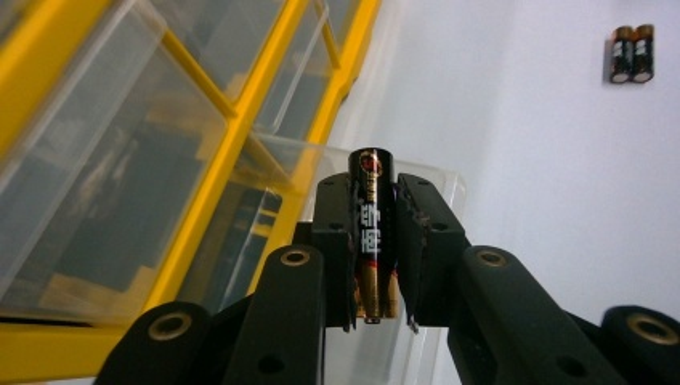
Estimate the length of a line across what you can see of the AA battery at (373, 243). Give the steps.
True size ≈ 4.9 cm
Opposite edges: (369, 148), (377, 321)
Size in pixels = √((377 - 369)² + (321 - 148)²) = 173 px
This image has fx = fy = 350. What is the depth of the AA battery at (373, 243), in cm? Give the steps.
Depth = focal length · true size / size in pixels = 350 · 4.9 / 173 = 9.9 cm
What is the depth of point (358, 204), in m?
0.099
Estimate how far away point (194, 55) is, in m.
0.162
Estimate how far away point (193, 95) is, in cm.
16.7
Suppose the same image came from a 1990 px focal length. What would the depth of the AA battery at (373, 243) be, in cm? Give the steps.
Depth = focal length · true size / size in pixels = 1990 · 4.9 / 173 = 56.4 cm
